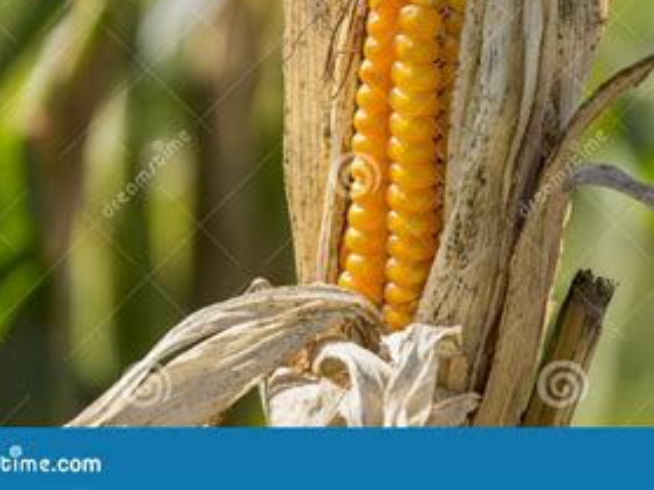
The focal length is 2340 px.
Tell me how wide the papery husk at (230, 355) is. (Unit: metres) 0.034 m
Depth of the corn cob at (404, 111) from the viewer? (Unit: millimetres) 840 mm
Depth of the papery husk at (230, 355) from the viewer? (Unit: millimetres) 839 mm
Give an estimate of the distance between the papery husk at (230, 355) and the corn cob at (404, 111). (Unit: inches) 4.2 in
